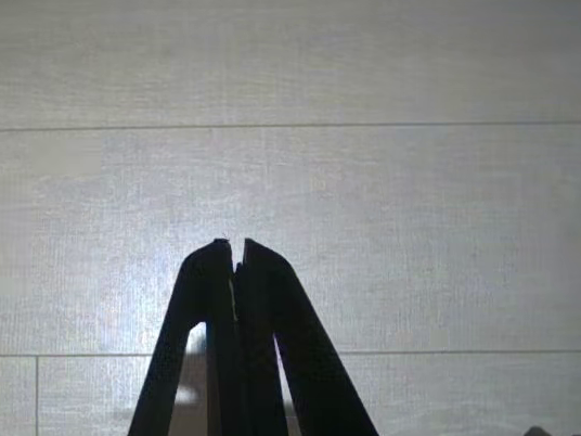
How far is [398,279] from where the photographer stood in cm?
62.1

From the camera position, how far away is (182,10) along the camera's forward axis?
638mm

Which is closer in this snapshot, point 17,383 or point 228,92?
point 17,383

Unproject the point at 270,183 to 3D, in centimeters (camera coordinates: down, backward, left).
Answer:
(-2.9, -62.1, 2.0)

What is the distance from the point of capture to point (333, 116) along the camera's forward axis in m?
0.64

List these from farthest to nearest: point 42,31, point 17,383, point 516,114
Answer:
point 516,114 → point 42,31 → point 17,383

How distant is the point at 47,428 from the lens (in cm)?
55.3

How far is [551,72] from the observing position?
674 millimetres

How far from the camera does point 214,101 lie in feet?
2.06

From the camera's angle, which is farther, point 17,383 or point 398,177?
point 398,177

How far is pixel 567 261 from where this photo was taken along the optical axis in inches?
25.38

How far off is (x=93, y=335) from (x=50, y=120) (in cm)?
19.3

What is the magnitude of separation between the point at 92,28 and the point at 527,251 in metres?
0.42

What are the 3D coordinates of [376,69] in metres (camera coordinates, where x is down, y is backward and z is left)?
(-0.128, -0.652, -0.071)

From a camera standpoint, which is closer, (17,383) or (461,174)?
(17,383)

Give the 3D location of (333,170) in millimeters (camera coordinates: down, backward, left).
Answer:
(-40, -630, -33)

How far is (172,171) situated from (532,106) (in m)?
0.32

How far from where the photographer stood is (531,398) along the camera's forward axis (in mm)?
618

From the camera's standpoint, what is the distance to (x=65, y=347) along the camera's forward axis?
0.57 metres

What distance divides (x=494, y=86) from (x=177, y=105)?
277 millimetres

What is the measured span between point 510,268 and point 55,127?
410 mm

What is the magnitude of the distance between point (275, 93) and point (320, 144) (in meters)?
0.06

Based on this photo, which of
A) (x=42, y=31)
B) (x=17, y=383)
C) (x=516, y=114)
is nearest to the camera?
(x=17, y=383)
